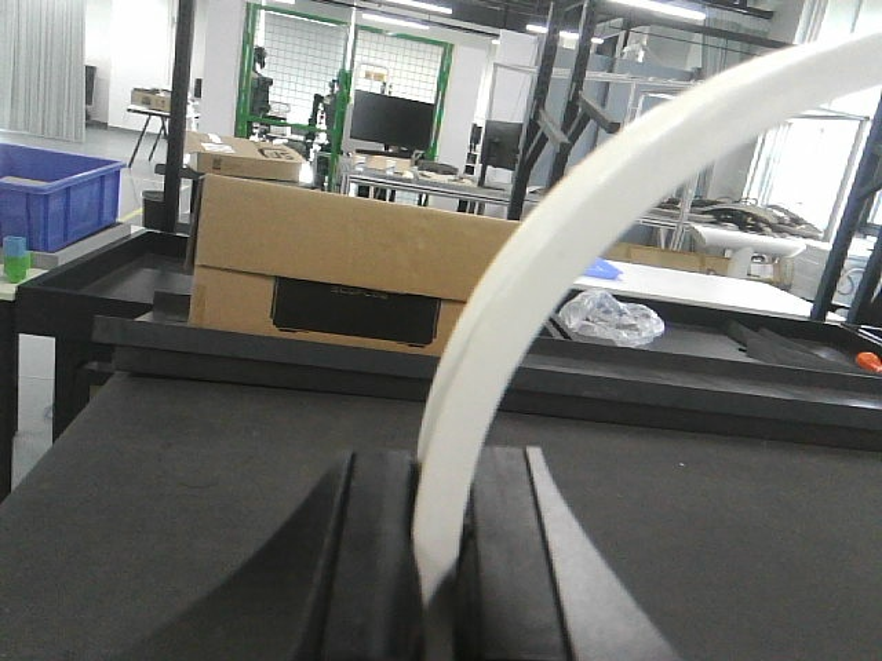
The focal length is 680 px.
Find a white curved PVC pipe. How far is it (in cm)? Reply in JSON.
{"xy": [742, 102], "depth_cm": 8.4}
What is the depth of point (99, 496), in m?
0.686
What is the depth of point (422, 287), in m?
0.989
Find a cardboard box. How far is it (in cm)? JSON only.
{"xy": [295, 262], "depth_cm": 95.7}
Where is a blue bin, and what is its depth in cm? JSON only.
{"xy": [72, 198], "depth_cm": 152.8}
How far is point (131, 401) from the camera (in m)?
0.888
